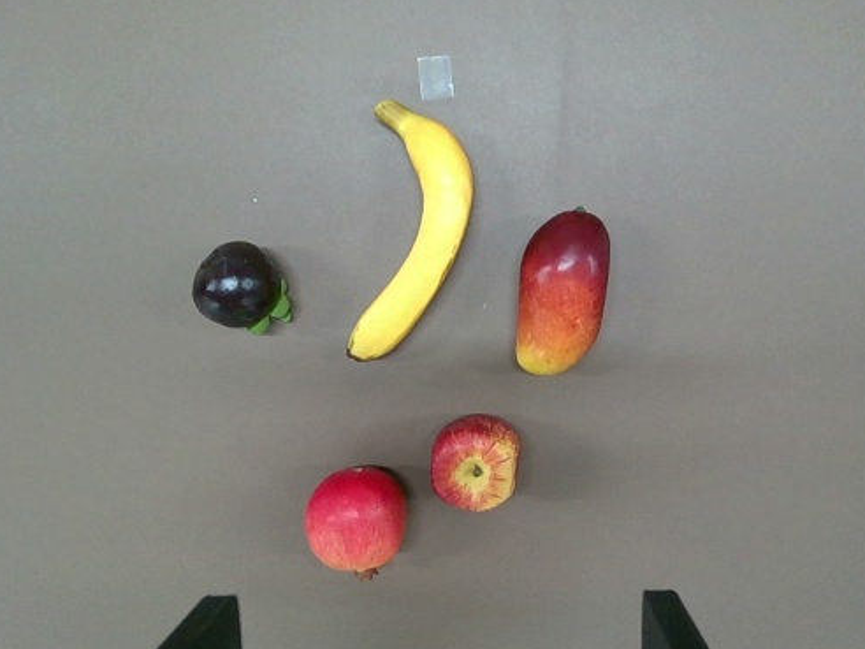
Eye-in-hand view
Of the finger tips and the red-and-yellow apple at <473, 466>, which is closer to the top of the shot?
the red-and-yellow apple at <473, 466>
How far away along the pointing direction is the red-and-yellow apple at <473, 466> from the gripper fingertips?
roughly 33 cm
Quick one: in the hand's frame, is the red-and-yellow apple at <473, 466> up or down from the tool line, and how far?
down 5 cm
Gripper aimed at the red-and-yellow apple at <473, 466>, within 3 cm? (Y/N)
N
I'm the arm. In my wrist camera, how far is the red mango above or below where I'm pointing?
up 9 cm
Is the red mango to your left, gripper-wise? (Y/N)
N
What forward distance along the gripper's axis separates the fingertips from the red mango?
roughly 31 cm
